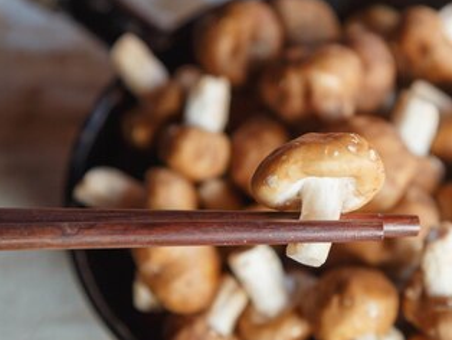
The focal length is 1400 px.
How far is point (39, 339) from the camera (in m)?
0.601
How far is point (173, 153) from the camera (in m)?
0.530
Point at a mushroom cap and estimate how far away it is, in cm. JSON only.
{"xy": [318, 163], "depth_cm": 42.6}
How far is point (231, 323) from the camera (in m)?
0.525
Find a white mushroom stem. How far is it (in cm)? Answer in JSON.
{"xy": [320, 209], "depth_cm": 42.4}
